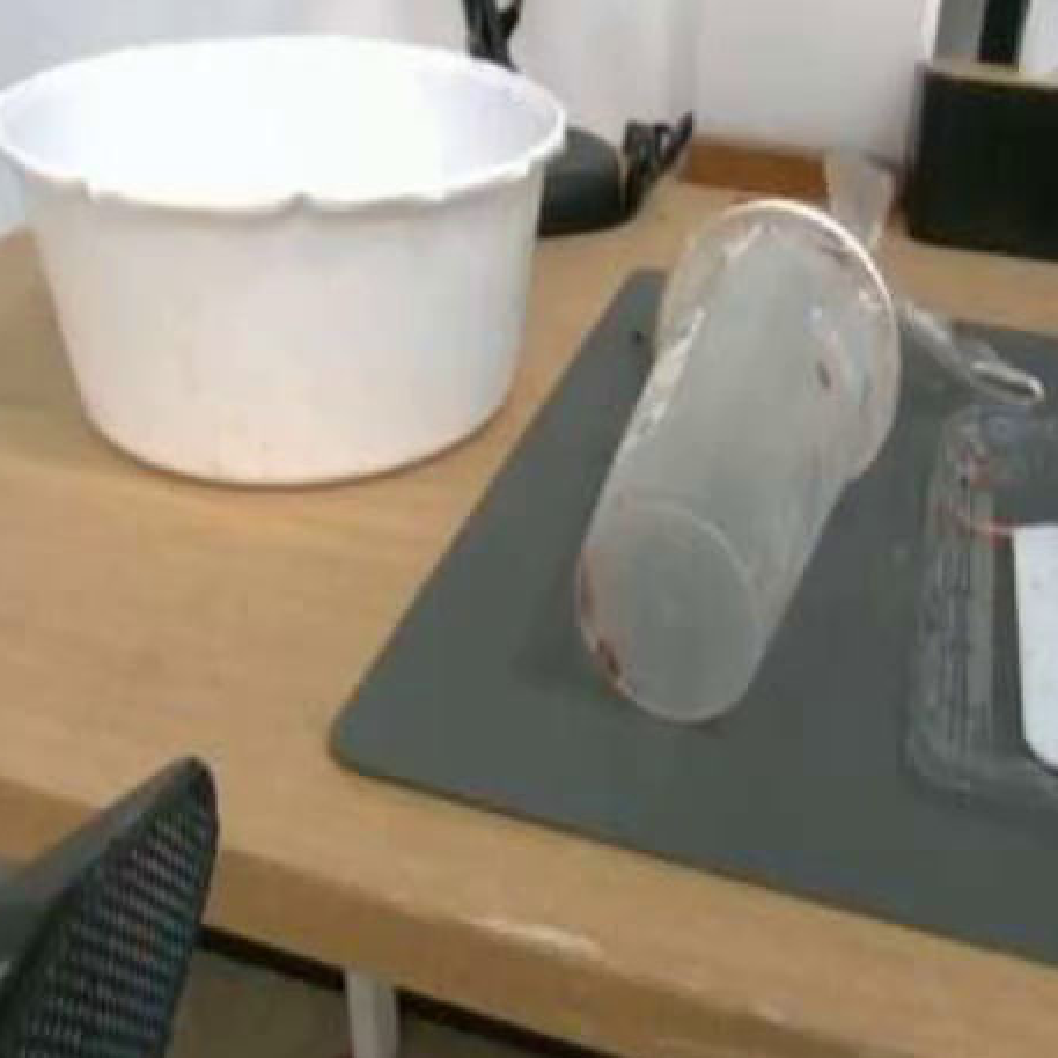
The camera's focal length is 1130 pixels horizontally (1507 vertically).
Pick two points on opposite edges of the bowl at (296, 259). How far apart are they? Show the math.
Real size ~ 18.3 cm
Opposite edges: (41, 266), (532, 253)
Size in the image = sqrt((532 - 41)**2 + (266 - 253)**2) = 491 px
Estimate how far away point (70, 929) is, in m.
0.088
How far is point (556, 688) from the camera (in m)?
0.345
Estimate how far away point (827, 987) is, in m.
0.262
